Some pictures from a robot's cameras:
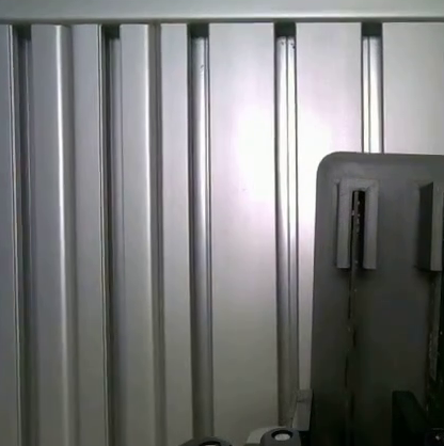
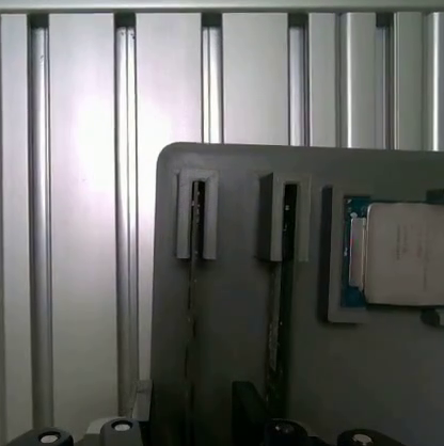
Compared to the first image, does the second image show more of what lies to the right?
yes
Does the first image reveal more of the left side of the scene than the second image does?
yes
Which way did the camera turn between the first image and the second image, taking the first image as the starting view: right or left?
right
